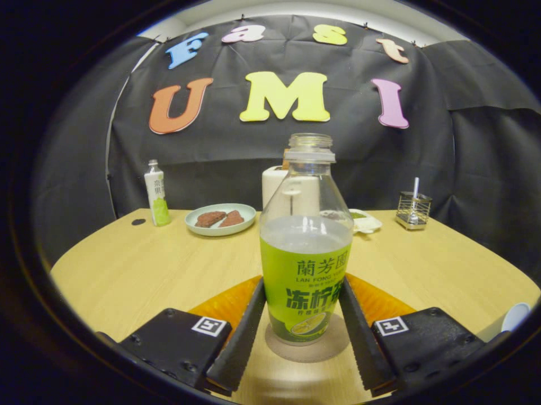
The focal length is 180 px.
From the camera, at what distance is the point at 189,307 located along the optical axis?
0.612 ft

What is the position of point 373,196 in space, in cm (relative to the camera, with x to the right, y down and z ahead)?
(40.2, -3.2, 62.9)

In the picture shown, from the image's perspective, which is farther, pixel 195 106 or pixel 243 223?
pixel 195 106

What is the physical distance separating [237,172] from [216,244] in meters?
0.338

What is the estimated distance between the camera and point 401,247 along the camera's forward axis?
12.47 inches

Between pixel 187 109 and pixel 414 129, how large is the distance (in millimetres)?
970

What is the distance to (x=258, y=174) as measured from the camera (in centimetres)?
62.9

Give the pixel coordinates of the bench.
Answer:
[119,270]

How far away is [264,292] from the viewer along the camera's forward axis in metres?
0.132

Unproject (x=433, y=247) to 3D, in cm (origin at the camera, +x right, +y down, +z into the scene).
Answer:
(38.3, 12.6, 28.9)

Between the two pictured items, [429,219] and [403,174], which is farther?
[403,174]

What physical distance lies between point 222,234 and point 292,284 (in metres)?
0.329

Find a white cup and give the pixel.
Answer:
(515, 316)

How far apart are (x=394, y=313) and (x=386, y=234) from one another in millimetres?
396

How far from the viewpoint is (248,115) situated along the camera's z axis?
1.953ft

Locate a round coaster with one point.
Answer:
(306, 344)

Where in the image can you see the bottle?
(305, 247)

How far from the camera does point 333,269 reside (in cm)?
10.3

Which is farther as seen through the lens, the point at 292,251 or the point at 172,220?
the point at 172,220

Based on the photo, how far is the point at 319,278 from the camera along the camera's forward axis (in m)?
0.101

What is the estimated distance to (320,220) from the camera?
0.103 meters
